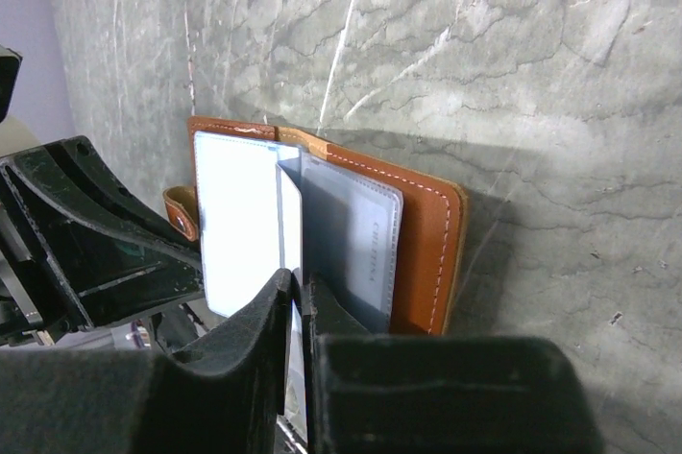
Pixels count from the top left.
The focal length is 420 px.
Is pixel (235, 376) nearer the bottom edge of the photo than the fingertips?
yes
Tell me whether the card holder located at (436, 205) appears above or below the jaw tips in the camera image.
above
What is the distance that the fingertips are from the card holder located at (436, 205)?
about 6cm
